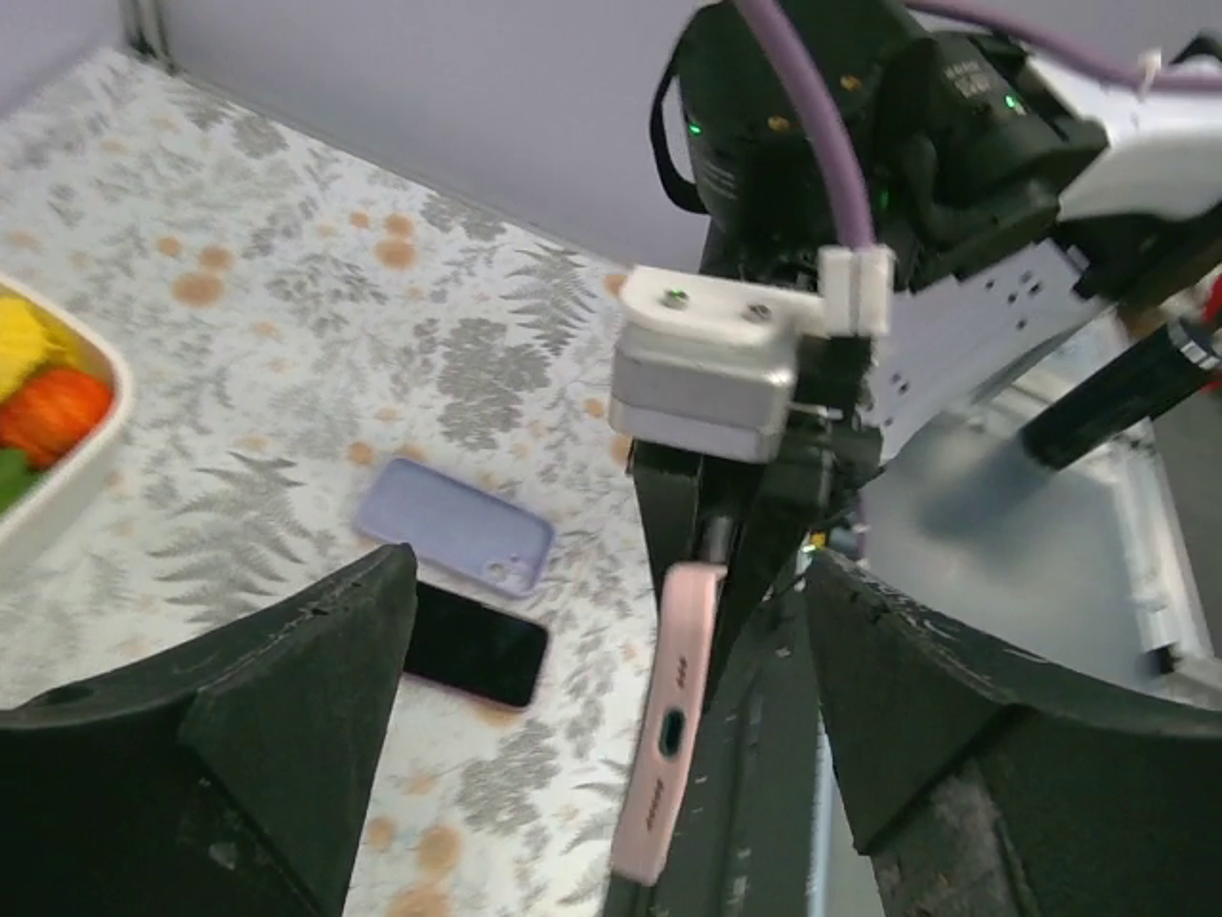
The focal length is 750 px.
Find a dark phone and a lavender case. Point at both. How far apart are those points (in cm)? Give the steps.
Dark phone: pixel (468, 648), depth ~ 54.6 cm
Lavender case: pixel (464, 530), depth ~ 59.9 cm
Gap across the image ~ 8.3 cm
Depth gap = 59.9 - 54.6 = 5.3 cm
Total distance = sqrt(gap across the image**2 + depth gap**2) = sqrt(8.3**2 + 5.3**2) = 9.8 cm
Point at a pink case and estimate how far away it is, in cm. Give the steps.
Position in the image: (694, 583)
Opposite edges: (643, 717), (696, 728)
Size in pixels = sqrt((696 - 643)**2 + (728 - 717)**2) = 54 px
Real size ~ 1.2 cm
Depth = focal length * real size / size in pixels = 750 * 1.2 / 54 = 16.7 cm
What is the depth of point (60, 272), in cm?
60.5
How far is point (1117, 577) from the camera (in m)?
0.83
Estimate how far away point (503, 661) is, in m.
0.55
